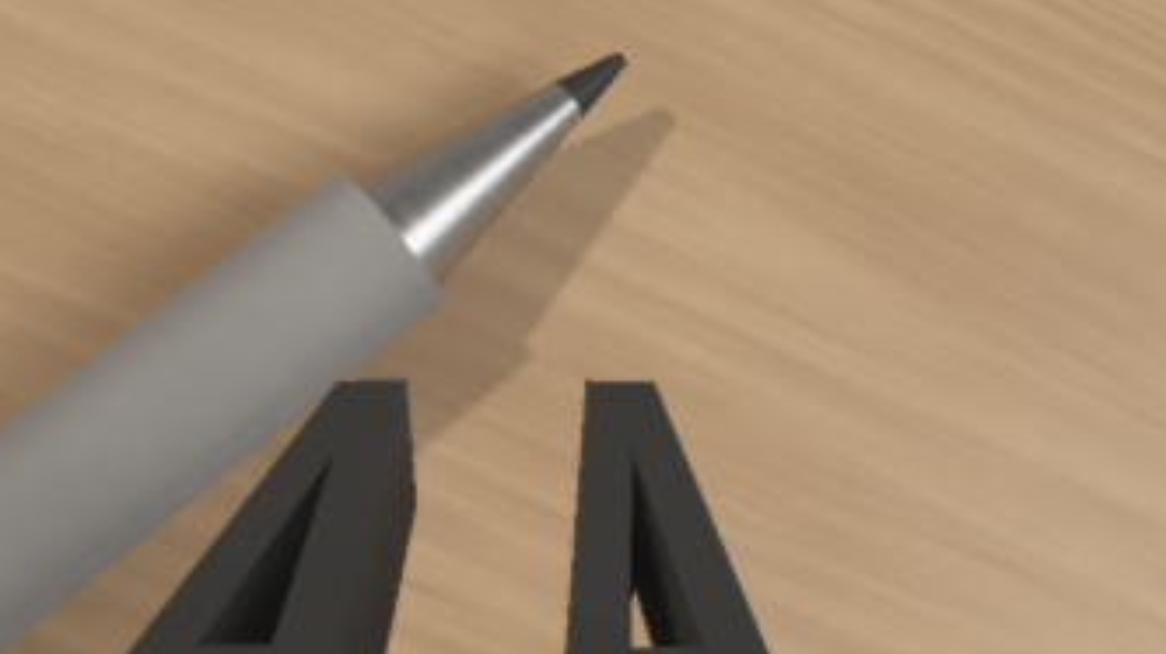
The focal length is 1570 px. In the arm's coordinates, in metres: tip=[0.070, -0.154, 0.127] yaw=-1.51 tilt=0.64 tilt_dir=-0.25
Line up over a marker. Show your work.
Marker: pixel (89, 473)
Spot straight below the gripper: (422, 434)
Error right in the picture ≈ -0.031 m
Error up in the picture ≈ -0.003 m
Picture right, in the arm's axes = (cos(yaw), sin(yaw)) = (cos(-1.51), sin(-1.51)) = (0.061, -0.998)
Picture up, in the arm's axes = (-sin(yaw), cos(yaw)) = (0.998, 0.061)
Move = error right × picture right + error up × picture up = -0.031 × (0.061, -0.998) + (-0.003) × (0.998, 0.061) = (-0.005, 0.031) m
New position = tip + move = (0.070, -0.154) + (-0.005, 0.031) = (0.065, -0.123) m
Distance to move = √((-0.005)² + 0.031²) = 0.031 m
Lined up before the move (within 0.02 m)? 0.031 ≥ 0.02, so no
